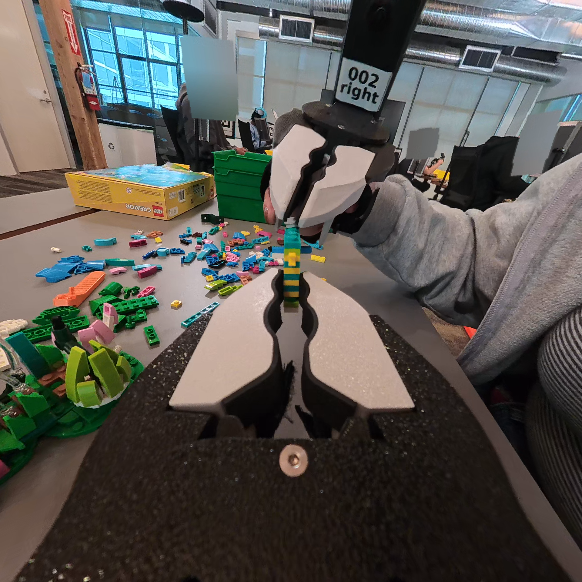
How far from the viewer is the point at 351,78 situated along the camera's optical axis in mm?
192

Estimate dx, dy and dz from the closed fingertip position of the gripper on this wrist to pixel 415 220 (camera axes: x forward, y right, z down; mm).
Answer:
(113, 130, -64)

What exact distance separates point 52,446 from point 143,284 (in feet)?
0.603

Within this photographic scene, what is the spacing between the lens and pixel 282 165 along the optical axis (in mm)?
144

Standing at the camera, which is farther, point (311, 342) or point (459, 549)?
point (311, 342)

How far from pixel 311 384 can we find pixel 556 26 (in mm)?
6606

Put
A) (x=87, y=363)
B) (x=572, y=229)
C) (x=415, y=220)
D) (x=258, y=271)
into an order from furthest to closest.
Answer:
1. (x=258, y=271)
2. (x=415, y=220)
3. (x=572, y=229)
4. (x=87, y=363)

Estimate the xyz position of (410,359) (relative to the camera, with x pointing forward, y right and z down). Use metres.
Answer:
(0.076, 0.037, 0.022)

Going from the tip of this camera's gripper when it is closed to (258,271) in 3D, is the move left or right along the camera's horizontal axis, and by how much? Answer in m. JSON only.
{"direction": "left", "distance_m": 0.047}

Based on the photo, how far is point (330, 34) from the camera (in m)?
4.927

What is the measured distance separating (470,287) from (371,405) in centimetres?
29.2

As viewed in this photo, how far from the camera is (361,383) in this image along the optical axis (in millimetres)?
69

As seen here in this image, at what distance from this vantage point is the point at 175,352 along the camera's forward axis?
78 millimetres

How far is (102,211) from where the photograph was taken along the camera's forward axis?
1.583 ft

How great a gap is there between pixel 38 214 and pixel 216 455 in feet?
1.936

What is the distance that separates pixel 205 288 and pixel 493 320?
0.306m

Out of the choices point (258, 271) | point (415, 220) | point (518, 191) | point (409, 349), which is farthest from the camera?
point (518, 191)

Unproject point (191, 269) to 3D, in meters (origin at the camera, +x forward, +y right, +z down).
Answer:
(0.336, -0.137, -0.029)

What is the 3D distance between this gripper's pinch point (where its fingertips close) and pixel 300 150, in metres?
0.083

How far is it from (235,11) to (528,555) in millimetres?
7589

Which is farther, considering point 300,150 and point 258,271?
point 258,271

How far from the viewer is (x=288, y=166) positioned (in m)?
0.143

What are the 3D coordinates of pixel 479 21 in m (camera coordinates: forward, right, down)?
(3.704, 2.853, -4.086)

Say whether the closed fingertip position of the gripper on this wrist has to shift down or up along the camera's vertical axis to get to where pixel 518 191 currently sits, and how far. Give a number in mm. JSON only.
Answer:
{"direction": "up", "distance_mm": 727}

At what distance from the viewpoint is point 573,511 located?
0.180 meters

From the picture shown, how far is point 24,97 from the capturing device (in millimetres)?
3232
